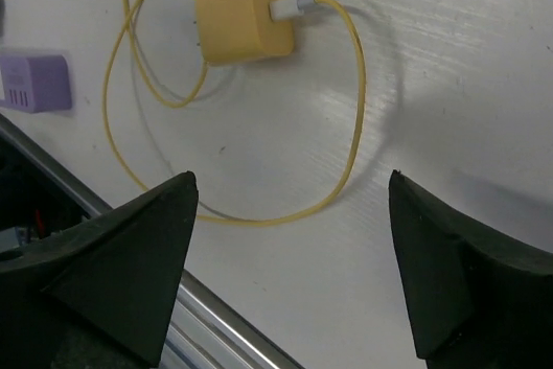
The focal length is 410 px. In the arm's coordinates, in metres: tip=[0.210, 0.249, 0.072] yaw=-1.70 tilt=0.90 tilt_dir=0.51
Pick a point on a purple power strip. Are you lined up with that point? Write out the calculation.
Purple power strip: at (21, 83)
Spot straight below the gripper: (372, 150)
Gap right in the image ≈ -0.314 m
Gap up in the image ≈ 0.022 m
Image right, in the arm's axes = (cos(yaw), sin(yaw)) = (cos(-1.70), sin(-1.70)) = (-0.129, -0.992)
Image up, in the arm's axes = (-sin(yaw), cos(yaw)) = (0.992, -0.129)
Move = gap right * image right + gap up * image up = -0.314 * (-0.129, -0.992) + 0.022 * (0.992, -0.129) = (0.062, 0.309) m
Goal = tip + move = (0.210, 0.249) + (0.062, 0.309) = (0.272, 0.558) m
Distance to move = sqrt(0.062^2 + 0.309^2) = 0.315 m
Lined up (within 0.02 m)? 0.315 >= 0.02, so no
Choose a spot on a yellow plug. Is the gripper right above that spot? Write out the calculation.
Yellow plug: at (237, 29)
Spot straight below the gripper: (372, 150)
Gap right in the image ≈ -0.059 m
Gap up in the image ≈ 0.058 m
Image right, in the arm's axes = (cos(yaw), sin(yaw)) = (cos(-1.70), sin(-1.70)) = (-0.129, -0.992)
Image up, in the arm's axes = (-sin(yaw), cos(yaw)) = (0.992, -0.129)
Move = gap right * image right + gap up * image up = -0.059 * (-0.129, -0.992) + 0.058 * (0.992, -0.129) = (0.065, 0.051) m
Goal = tip + move = (0.210, 0.249) + (0.065, 0.051) = (0.275, 0.300) m
Distance to move = sqrt(0.065^2 + 0.051^2) = 0.083 m
Lined up (within 0.02 m)? 0.083 >= 0.02, so no
